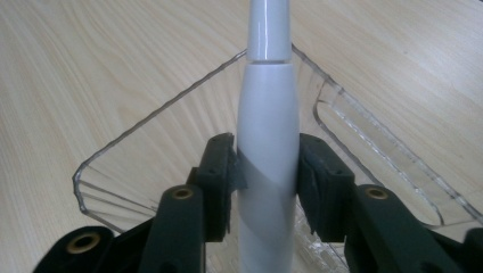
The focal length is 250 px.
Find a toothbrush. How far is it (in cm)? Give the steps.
Pixel: (267, 138)
Endpoints: (237, 136), (299, 136)
Apparent span = 299 - 237 = 62 px
Real span ≈ 2.2 cm
Depth = focal length × real span / apparent span = 250 × 2.2 / 62 = 8.9 cm
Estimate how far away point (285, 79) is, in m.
0.082
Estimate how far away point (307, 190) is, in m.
0.084
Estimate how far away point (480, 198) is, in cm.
16.9
